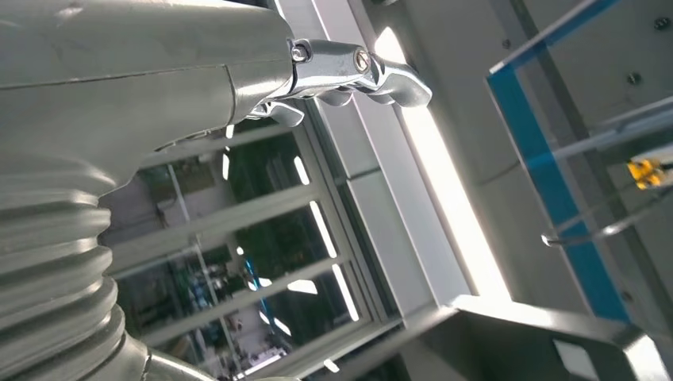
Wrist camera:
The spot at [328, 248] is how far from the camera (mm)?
Approximately 2700 mm.
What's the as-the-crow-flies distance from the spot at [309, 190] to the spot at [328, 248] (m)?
They're about 0.480 m apart.
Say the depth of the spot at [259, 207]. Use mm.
I'd estimate 2588 mm.
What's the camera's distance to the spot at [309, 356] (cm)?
I'd estimate 246.0 cm.
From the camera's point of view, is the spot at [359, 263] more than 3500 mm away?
No.
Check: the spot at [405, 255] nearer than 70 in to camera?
No.
